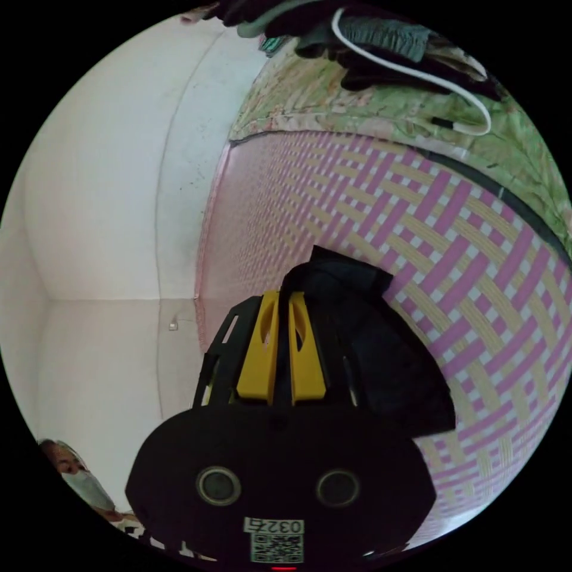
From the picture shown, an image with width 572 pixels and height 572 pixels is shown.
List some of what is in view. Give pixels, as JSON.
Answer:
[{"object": "mat", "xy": [476, 250]}, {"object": "pants", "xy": [381, 357]}, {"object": "white drawstring", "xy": [417, 74]}]

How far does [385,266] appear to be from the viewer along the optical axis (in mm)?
154
